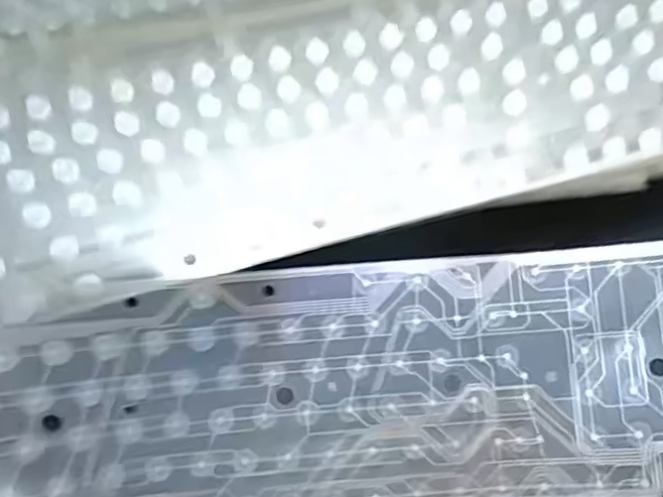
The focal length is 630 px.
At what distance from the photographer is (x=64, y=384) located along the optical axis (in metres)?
0.277

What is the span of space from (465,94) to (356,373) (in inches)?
5.65

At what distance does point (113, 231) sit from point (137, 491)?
0.114m

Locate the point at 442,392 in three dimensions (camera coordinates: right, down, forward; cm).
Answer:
(5.1, 6.6, 27.9)

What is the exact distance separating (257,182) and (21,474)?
0.507ft

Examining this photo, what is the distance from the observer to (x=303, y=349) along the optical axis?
0.285 metres

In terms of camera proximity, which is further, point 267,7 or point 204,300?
point 267,7

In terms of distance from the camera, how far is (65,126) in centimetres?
31.5

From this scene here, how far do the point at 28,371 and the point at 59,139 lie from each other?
107 mm

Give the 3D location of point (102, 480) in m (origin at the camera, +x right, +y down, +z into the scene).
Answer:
(-0.097, 0.100, 0.281)

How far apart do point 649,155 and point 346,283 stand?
154mm

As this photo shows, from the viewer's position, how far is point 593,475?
254mm

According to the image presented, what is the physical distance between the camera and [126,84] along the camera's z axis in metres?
0.325

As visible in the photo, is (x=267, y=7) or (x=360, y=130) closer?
(x=360, y=130)

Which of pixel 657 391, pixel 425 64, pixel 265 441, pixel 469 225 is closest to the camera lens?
pixel 657 391

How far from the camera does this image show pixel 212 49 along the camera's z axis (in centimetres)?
33.4

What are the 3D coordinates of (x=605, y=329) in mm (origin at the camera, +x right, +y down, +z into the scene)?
(124, 37, 268)

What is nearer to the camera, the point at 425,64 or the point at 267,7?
the point at 425,64

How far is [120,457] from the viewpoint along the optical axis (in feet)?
0.930

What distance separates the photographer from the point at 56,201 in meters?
0.297

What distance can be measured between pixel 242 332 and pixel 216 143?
3.49 inches

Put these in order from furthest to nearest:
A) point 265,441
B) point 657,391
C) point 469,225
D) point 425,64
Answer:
point 469,225
point 425,64
point 265,441
point 657,391

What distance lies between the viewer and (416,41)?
323 mm
